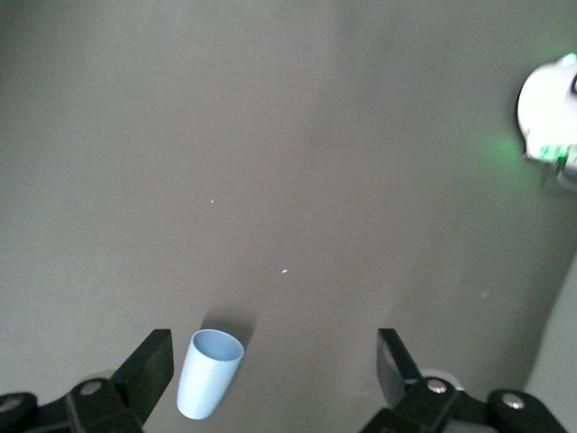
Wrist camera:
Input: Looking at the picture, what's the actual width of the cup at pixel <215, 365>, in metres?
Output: 0.069 metres
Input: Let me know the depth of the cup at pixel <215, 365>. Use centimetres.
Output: 46.8 centimetres
